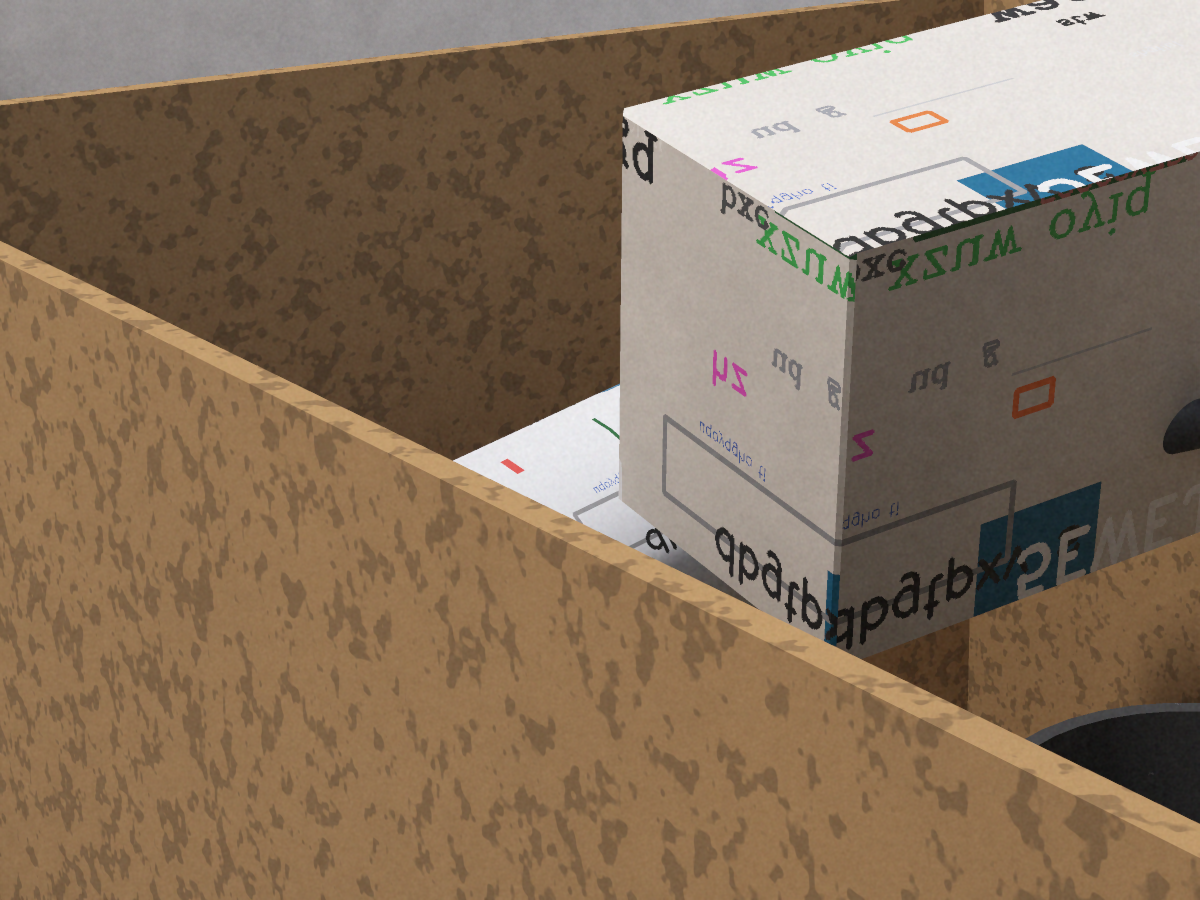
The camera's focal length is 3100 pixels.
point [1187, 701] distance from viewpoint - 71.1 centimeters.
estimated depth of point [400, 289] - 66.3 centimeters.
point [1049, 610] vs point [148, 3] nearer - Point [1049, 610].
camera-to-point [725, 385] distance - 51.0 centimeters.
